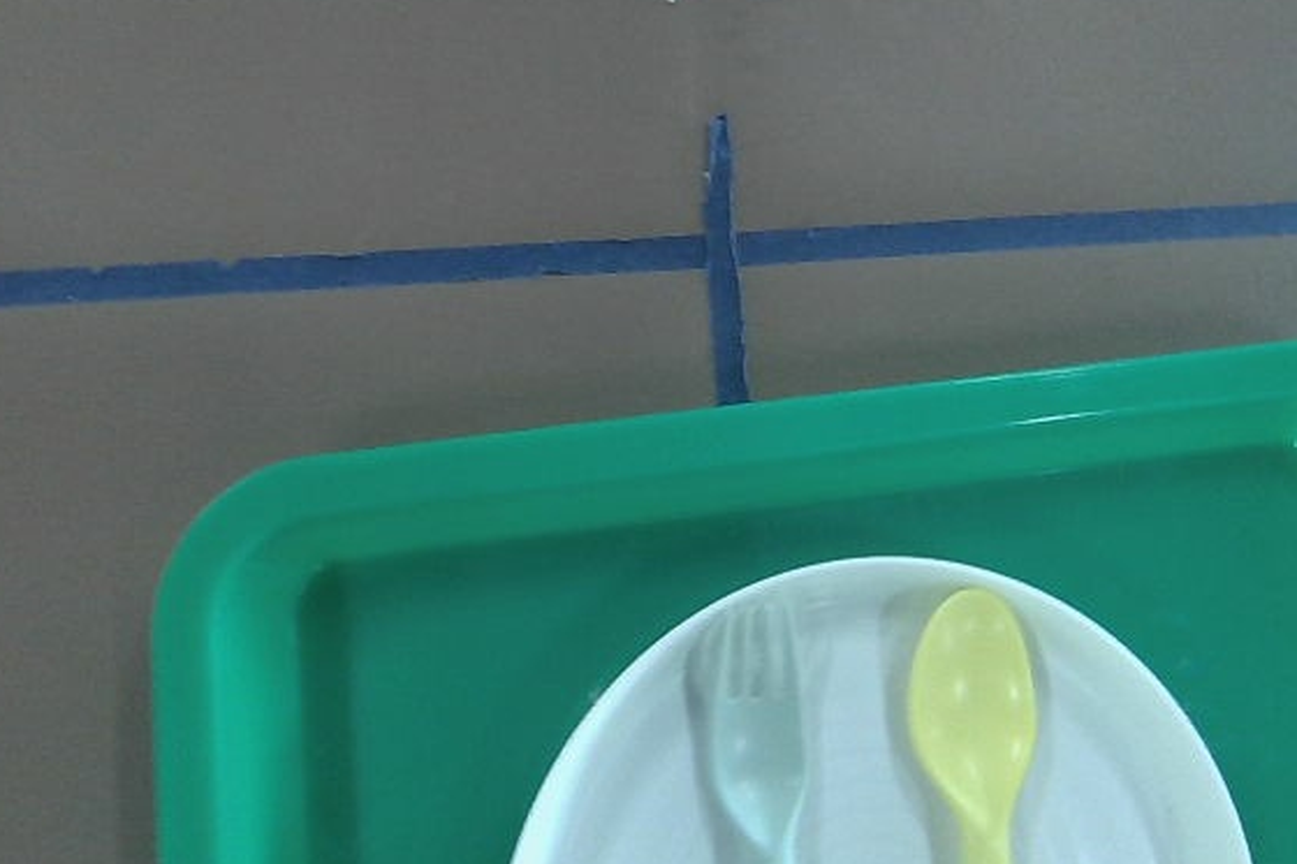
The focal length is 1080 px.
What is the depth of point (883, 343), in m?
0.30
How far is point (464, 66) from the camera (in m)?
0.30
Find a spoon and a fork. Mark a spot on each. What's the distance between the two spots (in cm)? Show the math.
Spoon: at (973, 703), depth ≈ 27.3 cm
Fork: at (746, 663), depth ≈ 27.1 cm
Difference across the image ≈ 5.8 cm
Depth difference = 27.3 − 27.1 = 0.2 cm
Straight-line distance = √(difference across the image² + depth difference²) = √(5.8² + 0.2²) = 5.8 cm
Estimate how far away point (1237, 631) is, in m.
0.30
